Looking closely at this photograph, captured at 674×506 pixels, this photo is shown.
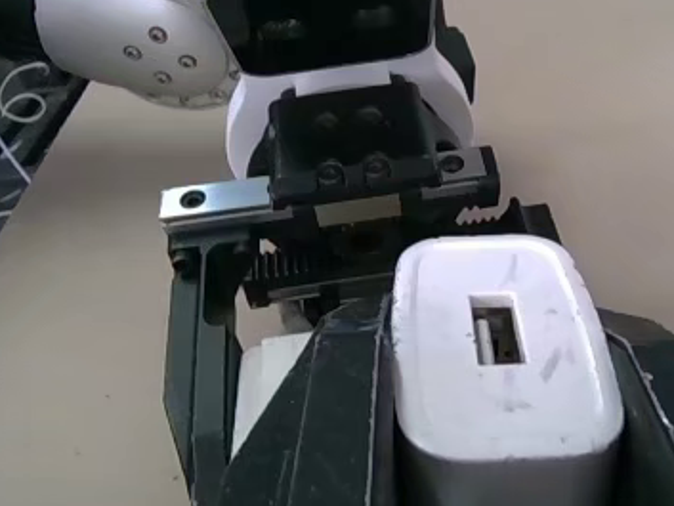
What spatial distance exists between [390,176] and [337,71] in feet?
0.099

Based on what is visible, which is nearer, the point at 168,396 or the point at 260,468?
the point at 260,468

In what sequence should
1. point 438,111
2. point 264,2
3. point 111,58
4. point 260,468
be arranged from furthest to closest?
point 111,58 > point 438,111 > point 264,2 > point 260,468

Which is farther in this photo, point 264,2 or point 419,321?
point 264,2

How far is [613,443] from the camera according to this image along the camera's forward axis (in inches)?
2.66

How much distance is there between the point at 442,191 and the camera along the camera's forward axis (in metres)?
0.164

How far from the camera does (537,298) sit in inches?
3.20

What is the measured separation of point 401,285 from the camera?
0.284 feet

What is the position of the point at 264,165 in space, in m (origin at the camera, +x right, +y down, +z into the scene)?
(-0.017, -0.022, 0.188)

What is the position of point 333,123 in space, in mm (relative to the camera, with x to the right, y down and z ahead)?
(-1, -29, 171)

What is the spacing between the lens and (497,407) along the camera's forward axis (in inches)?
2.78

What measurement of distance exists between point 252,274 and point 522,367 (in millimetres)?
109

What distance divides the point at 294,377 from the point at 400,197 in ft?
0.310

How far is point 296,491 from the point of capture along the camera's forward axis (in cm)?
6.1

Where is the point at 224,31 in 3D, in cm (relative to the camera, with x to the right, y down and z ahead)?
(-2.1, -4.1, 14.4)

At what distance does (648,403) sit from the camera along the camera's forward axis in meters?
0.067

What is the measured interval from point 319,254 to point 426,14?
5.9 centimetres

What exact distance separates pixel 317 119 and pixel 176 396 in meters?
0.067

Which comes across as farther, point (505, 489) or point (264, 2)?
point (264, 2)

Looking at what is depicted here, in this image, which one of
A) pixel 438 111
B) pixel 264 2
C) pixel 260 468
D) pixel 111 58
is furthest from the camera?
pixel 111 58

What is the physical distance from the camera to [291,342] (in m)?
0.154

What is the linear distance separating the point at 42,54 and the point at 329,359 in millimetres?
234

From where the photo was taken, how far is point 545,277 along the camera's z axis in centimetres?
8.4
